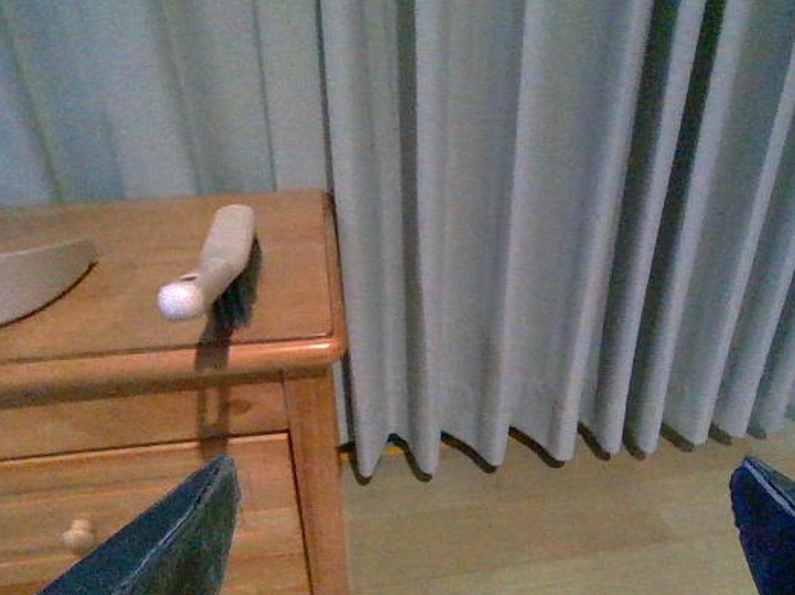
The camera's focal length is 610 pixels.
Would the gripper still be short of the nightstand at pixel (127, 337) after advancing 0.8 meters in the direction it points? no
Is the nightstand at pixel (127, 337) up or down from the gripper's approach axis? down
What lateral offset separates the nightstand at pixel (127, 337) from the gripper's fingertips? left: 24.2 centimeters
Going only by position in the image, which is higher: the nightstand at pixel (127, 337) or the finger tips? the nightstand at pixel (127, 337)
